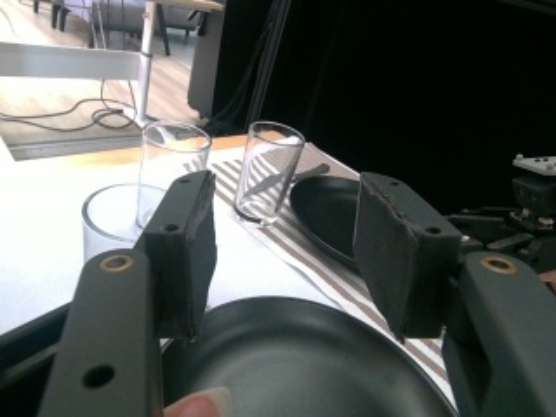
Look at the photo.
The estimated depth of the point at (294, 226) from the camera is 46.6 centimetres.
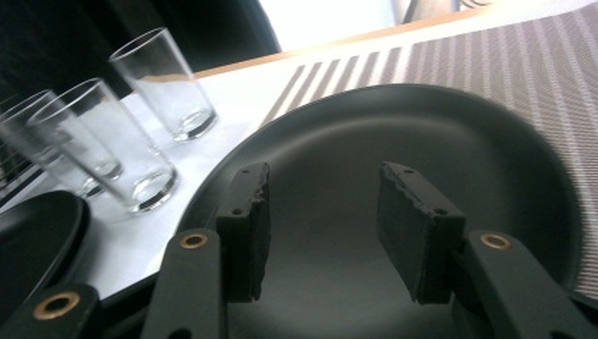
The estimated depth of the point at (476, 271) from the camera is 6.2 centimetres.
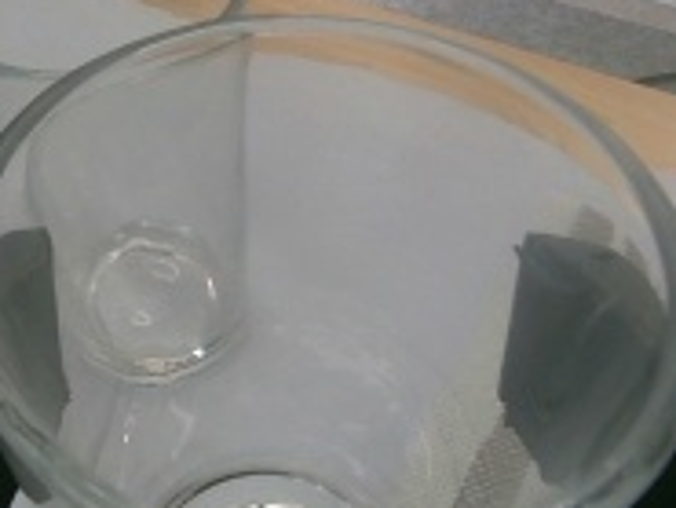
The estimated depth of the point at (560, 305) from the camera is 9.8 centimetres.
